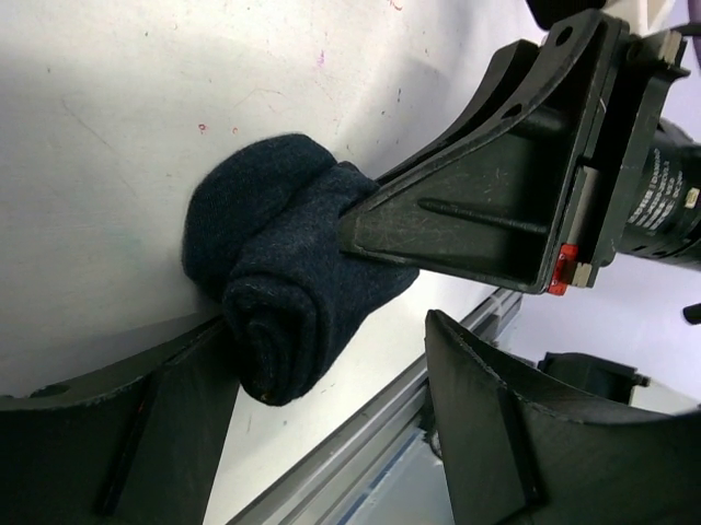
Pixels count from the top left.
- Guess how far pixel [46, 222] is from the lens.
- about 92 millimeters
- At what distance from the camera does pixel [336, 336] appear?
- about 133 millimeters
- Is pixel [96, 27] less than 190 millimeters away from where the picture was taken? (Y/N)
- Y
